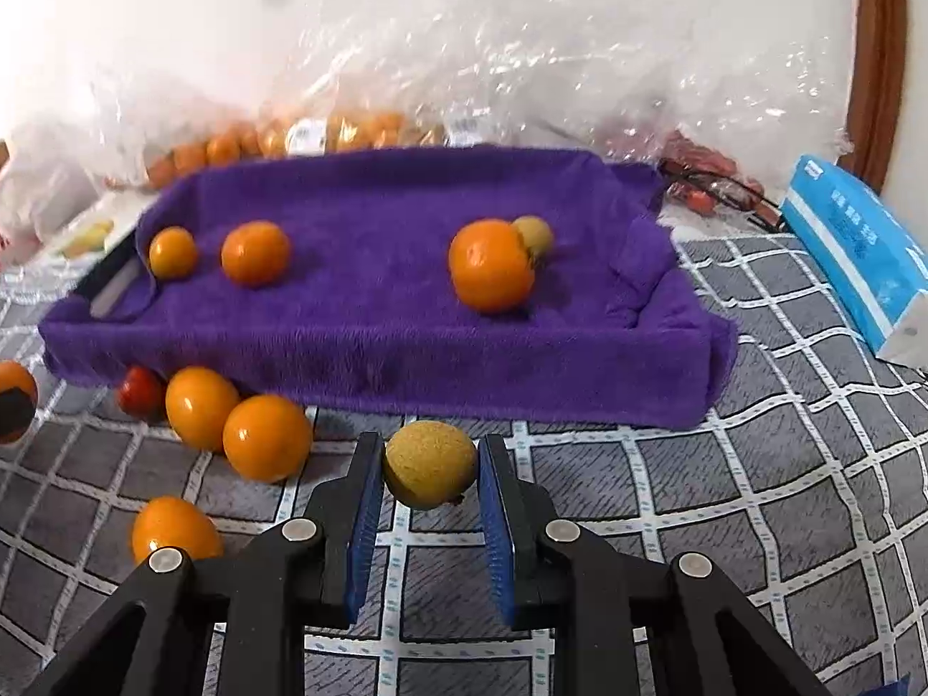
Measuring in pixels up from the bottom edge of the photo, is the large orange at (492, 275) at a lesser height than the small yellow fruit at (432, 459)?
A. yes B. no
B.
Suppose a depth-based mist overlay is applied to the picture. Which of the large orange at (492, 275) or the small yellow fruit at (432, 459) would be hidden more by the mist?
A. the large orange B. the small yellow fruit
A.
